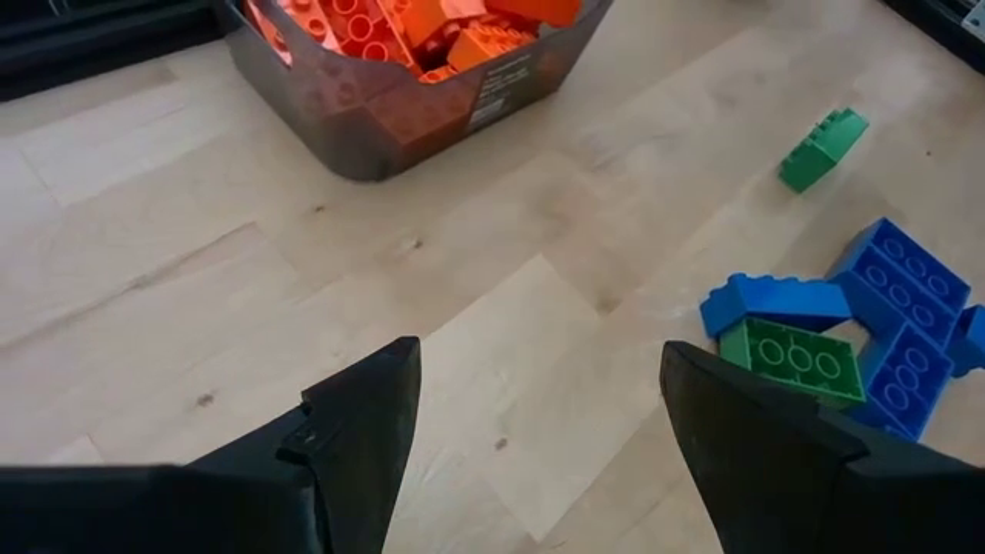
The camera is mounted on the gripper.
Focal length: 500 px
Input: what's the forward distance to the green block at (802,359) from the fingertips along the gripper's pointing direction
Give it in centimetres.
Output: That'd be 12.8 cm.
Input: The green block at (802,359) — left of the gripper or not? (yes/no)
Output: No
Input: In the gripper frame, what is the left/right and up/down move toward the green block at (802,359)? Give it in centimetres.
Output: It's 14.6 cm to the right and 6.7 cm down in the gripper's frame.
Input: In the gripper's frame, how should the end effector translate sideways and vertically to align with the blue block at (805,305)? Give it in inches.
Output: The sideways and vertical offset from the gripper's axis to the blue block at (805,305) is 5.8 in to the right and 1.6 in down.
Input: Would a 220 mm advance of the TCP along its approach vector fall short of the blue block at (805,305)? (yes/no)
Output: No
